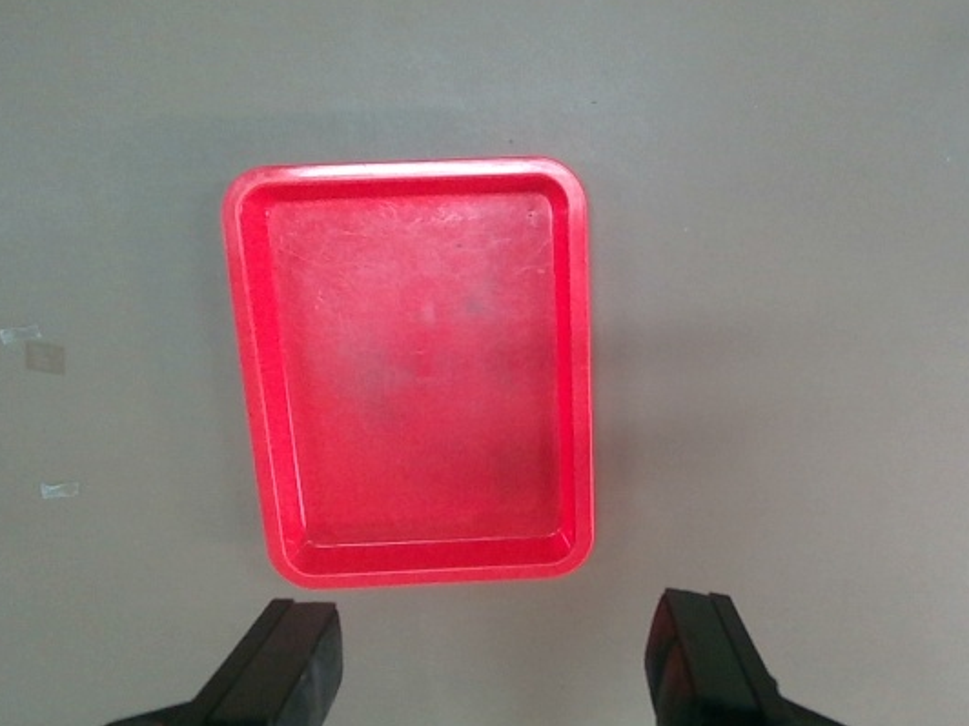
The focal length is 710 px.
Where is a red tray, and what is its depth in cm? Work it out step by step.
Position in the image: (416, 366)
Edge pixels: (403, 162), (417, 582)
Apparent size = sqrt((417 - 403)^2 + (582 - 162)^2) = 420 px
Real size ≈ 33.2 cm
Distance from the camera = focal length * real size / apparent size = 710 * 33.2 / 420 = 56.1 cm
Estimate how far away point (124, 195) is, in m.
0.527
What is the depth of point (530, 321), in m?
0.559
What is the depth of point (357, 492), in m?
0.586
